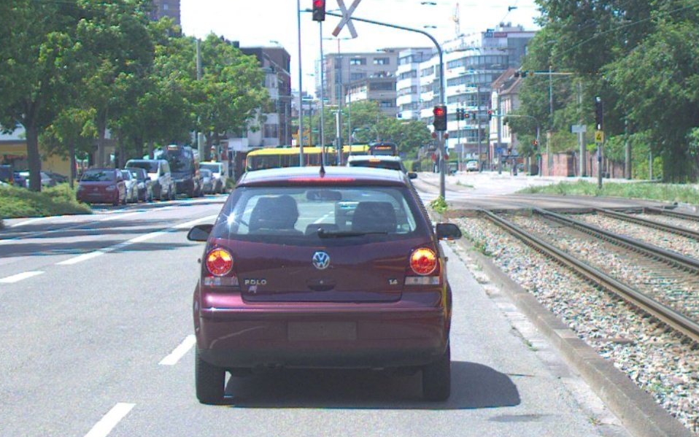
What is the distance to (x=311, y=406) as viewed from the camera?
1536 cm

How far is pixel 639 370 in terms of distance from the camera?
17164 millimetres

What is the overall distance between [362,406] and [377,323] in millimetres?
797

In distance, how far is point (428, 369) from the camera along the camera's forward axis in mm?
14839

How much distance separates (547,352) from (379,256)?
206 inches

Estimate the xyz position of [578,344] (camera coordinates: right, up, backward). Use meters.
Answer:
(1.79, -0.98, -19.50)

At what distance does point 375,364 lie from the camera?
14806 mm

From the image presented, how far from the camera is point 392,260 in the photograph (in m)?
14.9

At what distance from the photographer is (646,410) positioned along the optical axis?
47.3 ft

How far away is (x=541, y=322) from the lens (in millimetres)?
23159

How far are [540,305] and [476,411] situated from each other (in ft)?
32.3

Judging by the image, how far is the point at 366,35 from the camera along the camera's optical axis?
2932 inches

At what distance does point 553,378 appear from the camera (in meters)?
17.5

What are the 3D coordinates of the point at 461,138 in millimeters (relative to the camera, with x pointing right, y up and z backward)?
(3338, 2366, -74361)

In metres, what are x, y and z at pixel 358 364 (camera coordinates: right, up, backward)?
(0.05, -0.86, -14.79)

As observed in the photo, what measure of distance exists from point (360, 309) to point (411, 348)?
0.40 metres

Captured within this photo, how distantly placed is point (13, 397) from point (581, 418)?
378 cm
